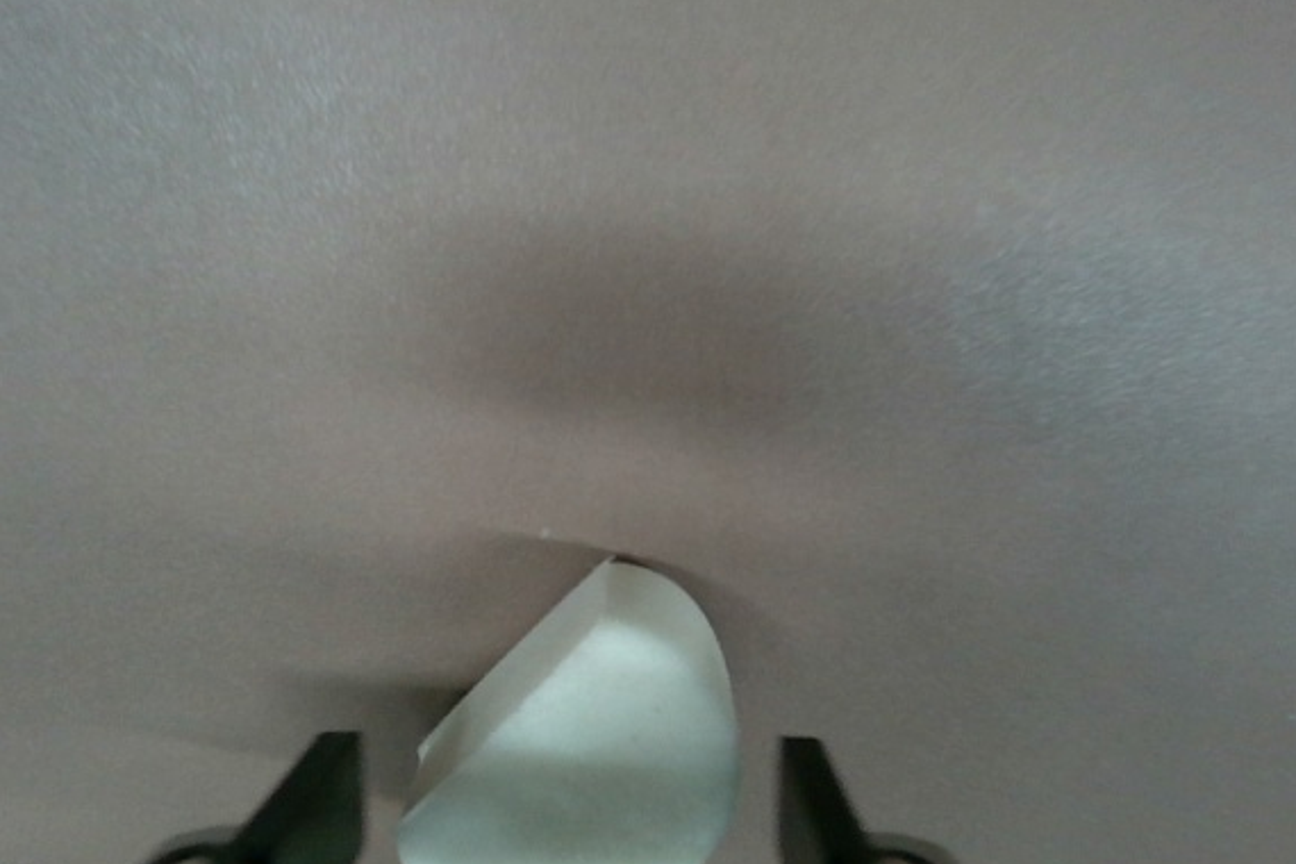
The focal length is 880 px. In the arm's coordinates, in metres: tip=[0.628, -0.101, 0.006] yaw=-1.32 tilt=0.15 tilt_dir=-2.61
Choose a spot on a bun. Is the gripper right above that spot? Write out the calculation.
Bun: at (571, 792)
Spot straight below the gripper: (568, 802)
Offset right in the image ≈ 0.002 m
Offset up in the image ≈ 0.015 m
Image right, in the arm's axes = (cos(yaw), sin(yaw)) = (cos(-1.32), sin(-1.32)) = (0.248, -0.969)
Image up, in the arm's axes = (-sin(yaw), cos(yaw)) = (0.969, 0.248)
Move = offset right * image right + offset up * image up = 0.002 * (0.248, -0.969) + 0.015 * (0.969, 0.248) = (0.015, 0.002) m
Goal = tip + move = (0.628, -0.101) + (0.015, 0.002) = (0.643, -0.099) m
Length of the move = sqrt(0.015^2 + 0.002^2) = 0.015 m
Lined up (within 0.02 m)? 0.015 < 0.02, so yes
